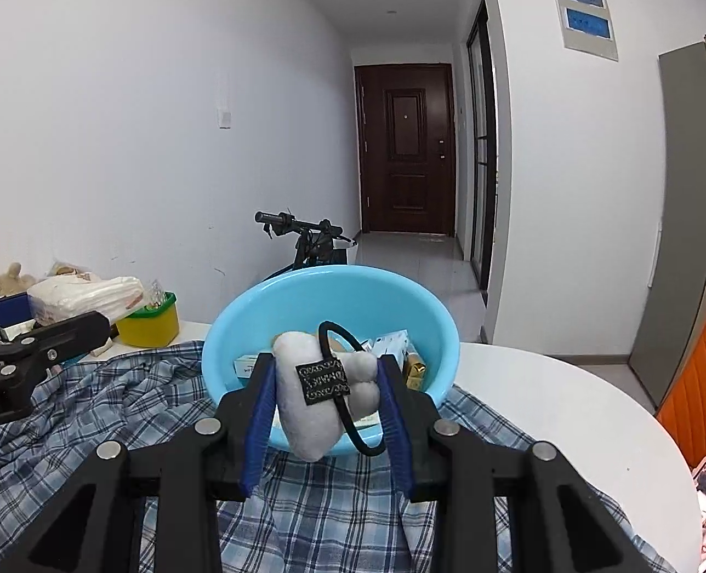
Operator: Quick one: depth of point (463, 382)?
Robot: 50.8 centimeters
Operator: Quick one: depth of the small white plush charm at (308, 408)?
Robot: 10.2 centimeters
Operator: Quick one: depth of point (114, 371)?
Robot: 47.0 centimeters
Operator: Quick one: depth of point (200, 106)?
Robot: 112.0 centimeters
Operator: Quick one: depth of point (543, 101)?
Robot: 117.7 centimeters
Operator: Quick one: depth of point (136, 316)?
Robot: 54.7 centimeters
